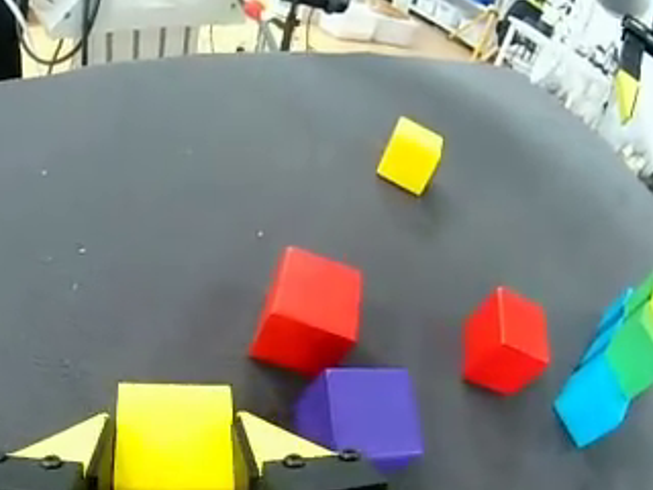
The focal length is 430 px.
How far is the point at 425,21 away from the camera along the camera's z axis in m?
4.153

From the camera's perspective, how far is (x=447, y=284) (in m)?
0.214

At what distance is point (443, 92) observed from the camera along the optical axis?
16.13 inches

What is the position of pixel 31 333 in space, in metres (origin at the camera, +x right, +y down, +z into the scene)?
(-0.103, 0.032, 0.125)

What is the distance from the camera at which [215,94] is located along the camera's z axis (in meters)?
0.274

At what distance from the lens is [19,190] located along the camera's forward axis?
0.166m

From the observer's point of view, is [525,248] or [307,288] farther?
[525,248]

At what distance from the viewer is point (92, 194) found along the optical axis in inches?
7.06

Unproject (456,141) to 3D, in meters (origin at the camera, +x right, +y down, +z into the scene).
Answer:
(0.109, -0.081, 0.333)

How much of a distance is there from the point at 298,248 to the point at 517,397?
4.98 inches

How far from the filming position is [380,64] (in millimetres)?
409

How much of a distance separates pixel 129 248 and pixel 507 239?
22.2 cm

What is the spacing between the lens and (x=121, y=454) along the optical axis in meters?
0.085

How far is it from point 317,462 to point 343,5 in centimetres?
206.1

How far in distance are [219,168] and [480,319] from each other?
150 millimetres

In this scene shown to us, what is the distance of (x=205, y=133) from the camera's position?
23.8cm

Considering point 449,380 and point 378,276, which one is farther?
point 378,276

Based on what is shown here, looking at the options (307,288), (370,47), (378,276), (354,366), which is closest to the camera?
(307,288)

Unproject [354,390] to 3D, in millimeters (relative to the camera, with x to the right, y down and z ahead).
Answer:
(10, 42, 122)

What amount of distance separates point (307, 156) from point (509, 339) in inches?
5.97

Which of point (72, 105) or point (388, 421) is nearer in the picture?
point (388, 421)

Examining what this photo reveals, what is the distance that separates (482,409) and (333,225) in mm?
112

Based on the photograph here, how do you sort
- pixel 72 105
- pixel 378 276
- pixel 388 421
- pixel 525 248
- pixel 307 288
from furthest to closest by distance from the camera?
pixel 525 248, pixel 72 105, pixel 378 276, pixel 307 288, pixel 388 421
